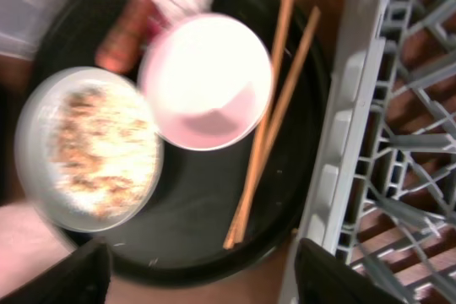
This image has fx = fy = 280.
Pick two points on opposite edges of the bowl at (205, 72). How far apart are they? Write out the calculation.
Real size ≈ 11.7 cm
Opposite edges: (150, 106), (268, 56)
Size in pixels = √((268 − 150)² + (106 − 56)²) = 128 px
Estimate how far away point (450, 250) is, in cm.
23.5
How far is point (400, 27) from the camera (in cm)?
23.2
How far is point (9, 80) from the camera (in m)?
0.38
